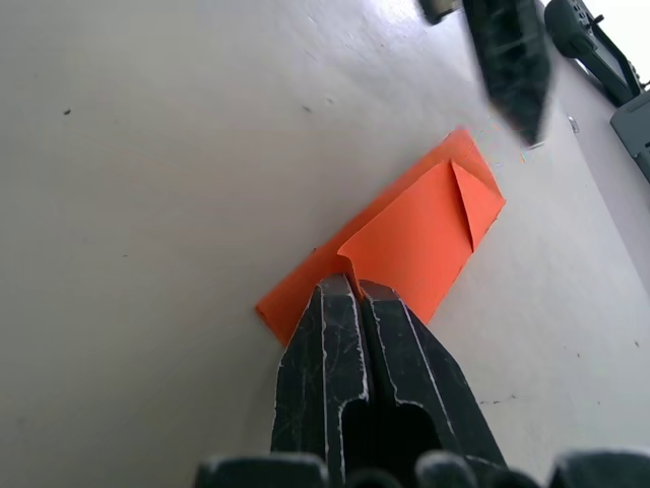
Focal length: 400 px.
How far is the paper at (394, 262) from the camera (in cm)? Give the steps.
Real size: about 3.9 cm
Edge pixels: (355, 216), (435, 309)
Size in the image = sqrt((435 - 355)^2 + (309 - 216)^2) = 123 px
Depth = focal length * real size / size in the image = 400 * 3.9 / 123 = 12.7 cm
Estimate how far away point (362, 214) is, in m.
0.134
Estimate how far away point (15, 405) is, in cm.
6.7
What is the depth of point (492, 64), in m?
0.139
